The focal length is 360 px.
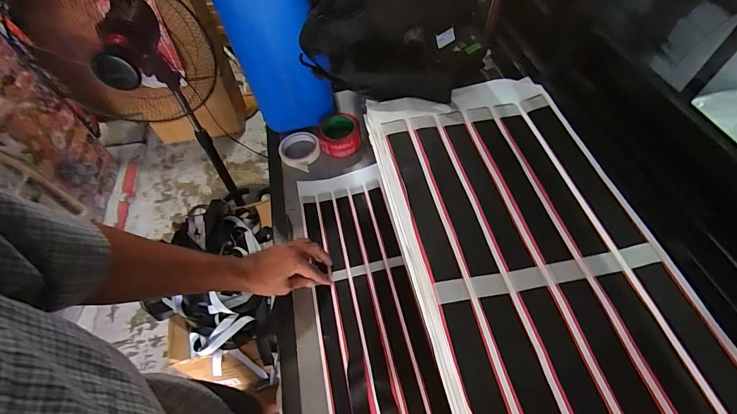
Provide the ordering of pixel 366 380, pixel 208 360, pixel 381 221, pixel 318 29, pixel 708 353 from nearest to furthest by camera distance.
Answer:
pixel 708 353, pixel 318 29, pixel 366 380, pixel 381 221, pixel 208 360

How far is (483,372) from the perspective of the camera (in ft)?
1.759

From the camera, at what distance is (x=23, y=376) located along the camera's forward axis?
0.231 metres

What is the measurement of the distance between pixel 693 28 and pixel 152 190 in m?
2.289

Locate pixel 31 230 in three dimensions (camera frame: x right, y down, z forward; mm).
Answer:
(-288, 20, 311)

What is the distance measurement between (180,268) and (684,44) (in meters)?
0.691

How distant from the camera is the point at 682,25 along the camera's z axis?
43.7 centimetres

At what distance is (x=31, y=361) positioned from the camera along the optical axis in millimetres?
240

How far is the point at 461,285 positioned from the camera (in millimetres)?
304

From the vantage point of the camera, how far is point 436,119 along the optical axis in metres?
0.430

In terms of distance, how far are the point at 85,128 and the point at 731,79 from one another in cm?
256.0

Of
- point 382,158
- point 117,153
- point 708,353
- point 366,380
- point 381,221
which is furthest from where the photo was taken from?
point 117,153

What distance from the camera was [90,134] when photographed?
6.636ft

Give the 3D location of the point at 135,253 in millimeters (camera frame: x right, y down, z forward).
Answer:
(-284, 57, 444)

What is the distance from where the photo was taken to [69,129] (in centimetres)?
180.0

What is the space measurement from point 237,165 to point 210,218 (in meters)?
0.870

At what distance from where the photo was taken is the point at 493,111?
1.434 ft

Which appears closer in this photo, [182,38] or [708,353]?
[708,353]

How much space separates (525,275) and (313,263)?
39.6 centimetres

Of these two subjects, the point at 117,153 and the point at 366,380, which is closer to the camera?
the point at 366,380

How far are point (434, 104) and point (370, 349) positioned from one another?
1.281 ft

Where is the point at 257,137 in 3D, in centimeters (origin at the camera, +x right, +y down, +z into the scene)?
(-66.1, -41.2, 216.1)
